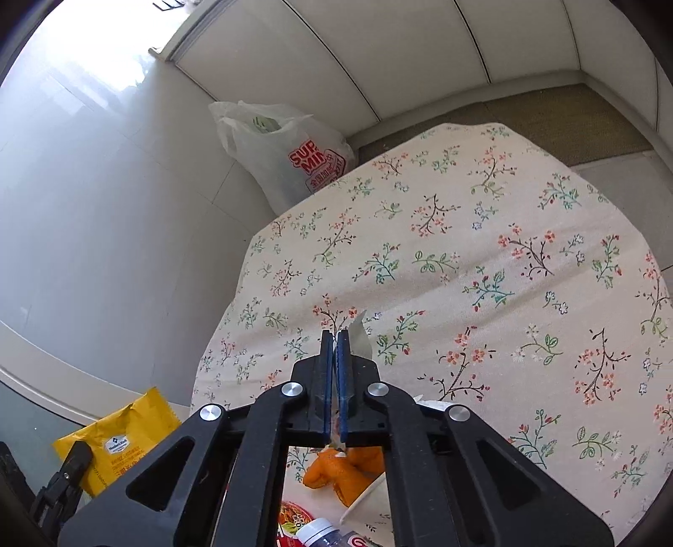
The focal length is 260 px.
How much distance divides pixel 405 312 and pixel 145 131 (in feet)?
2.353

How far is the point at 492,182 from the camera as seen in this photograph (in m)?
0.220

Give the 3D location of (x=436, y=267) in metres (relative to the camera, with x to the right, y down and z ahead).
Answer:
(0.089, -0.006, 0.220)

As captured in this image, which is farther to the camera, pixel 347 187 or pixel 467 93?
pixel 467 93

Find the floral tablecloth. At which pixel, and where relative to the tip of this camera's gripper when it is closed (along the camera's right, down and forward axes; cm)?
[483, 235], offset (13.1, -7.2, 7.5)

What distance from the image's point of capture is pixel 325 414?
7.2cm

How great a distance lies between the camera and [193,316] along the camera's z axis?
51.5 centimetres

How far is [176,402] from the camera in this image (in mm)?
417

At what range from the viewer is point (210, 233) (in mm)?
601

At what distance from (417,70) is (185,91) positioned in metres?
0.710

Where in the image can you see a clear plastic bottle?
[319,532]

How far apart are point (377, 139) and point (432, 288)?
2.542ft

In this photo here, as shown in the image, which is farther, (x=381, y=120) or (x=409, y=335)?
(x=381, y=120)

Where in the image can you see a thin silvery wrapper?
[361, 333]

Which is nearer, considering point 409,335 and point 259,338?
point 409,335

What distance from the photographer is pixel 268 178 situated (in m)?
0.696

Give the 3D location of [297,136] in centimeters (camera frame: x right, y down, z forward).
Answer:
(-10.6, -37.2, 62.6)

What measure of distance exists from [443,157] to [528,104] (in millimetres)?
655

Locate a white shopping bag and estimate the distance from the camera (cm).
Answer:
[290, 160], 66.0 cm

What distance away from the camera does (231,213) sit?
2.190 ft

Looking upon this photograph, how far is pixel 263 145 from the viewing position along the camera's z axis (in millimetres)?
619
